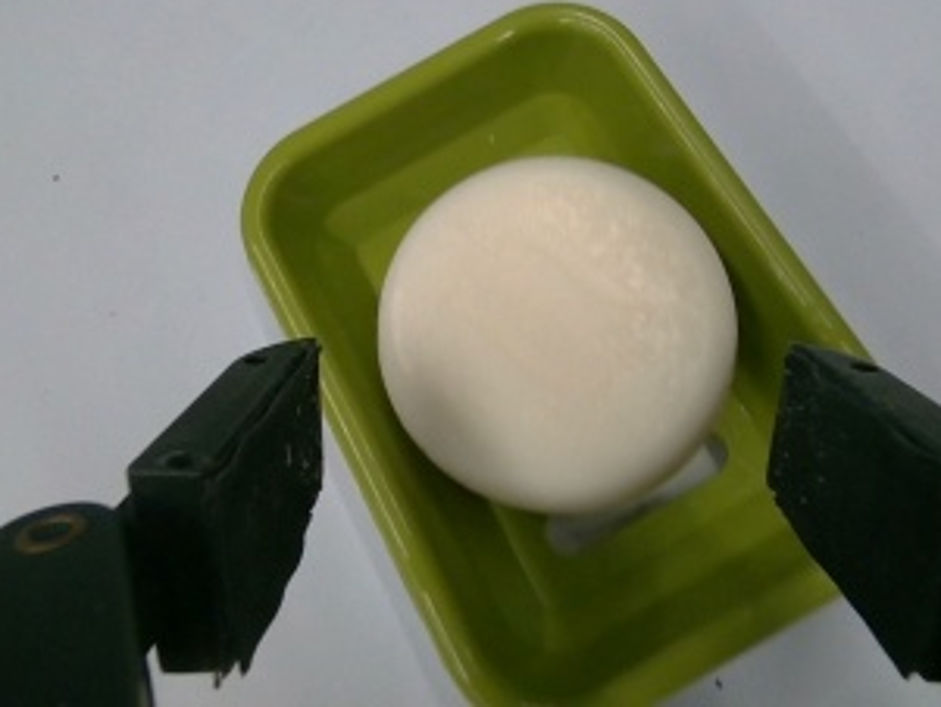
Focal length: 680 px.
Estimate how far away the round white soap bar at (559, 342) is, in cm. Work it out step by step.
Physical span ≈ 6.4 cm
Edges: (405, 426), (719, 257)
Span in the image = √((719 − 405)² + (426 − 257)²) = 357 px
Distance from the camera = focal length × physical span ÷ span in the image = 680 × 6.4 ÷ 357 = 12.2 cm
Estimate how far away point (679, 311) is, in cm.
11.6
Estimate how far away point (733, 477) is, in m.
0.142
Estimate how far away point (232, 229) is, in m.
0.180
